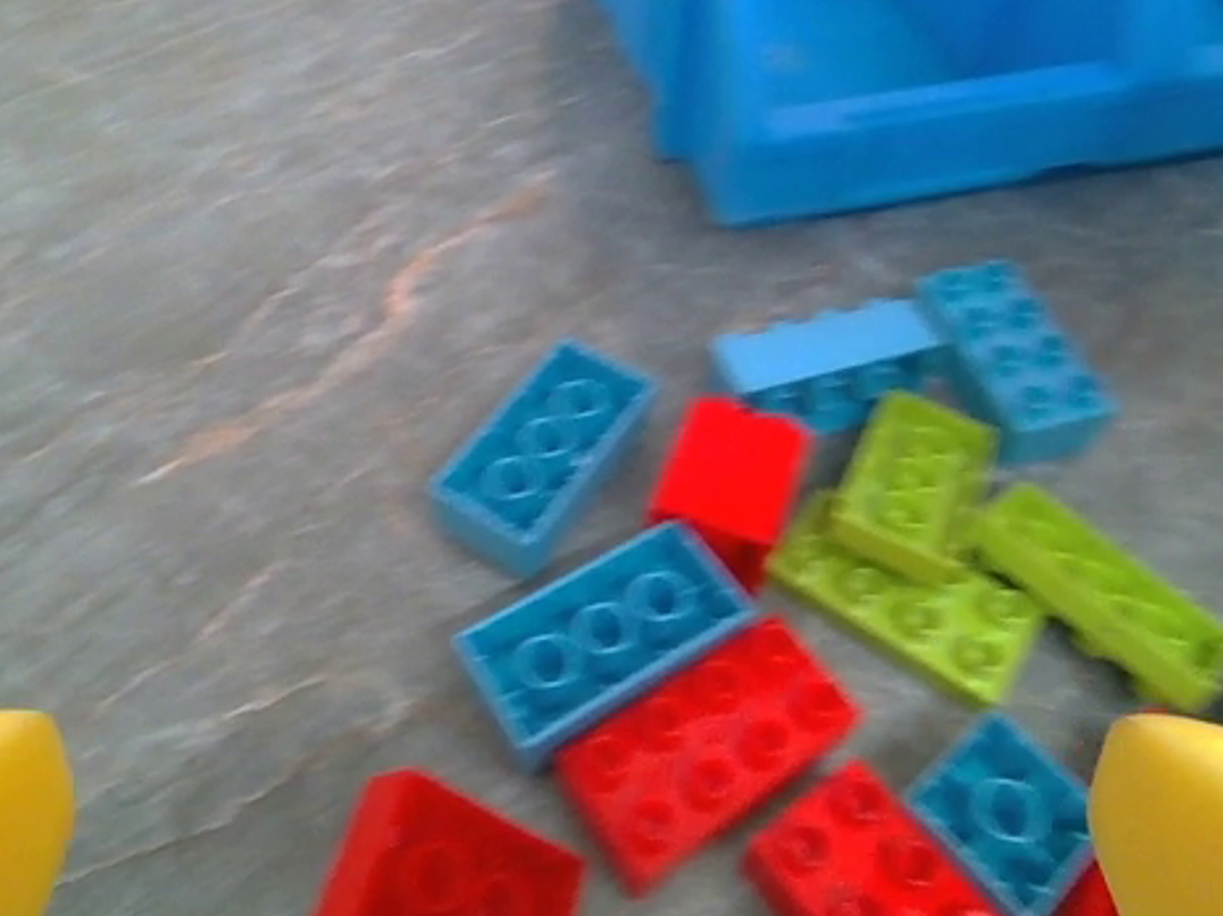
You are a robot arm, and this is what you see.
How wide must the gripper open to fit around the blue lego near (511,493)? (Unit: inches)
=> approx. 1.4 inches
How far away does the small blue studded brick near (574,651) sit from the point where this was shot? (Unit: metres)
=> approx. 0.241 metres
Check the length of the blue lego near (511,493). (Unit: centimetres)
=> approx. 6.7 centimetres
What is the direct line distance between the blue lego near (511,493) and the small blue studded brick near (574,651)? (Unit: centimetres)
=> approx. 5.1 centimetres
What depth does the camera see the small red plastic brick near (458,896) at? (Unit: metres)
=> approx. 0.205 metres
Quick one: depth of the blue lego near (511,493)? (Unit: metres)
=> approx. 0.277 metres
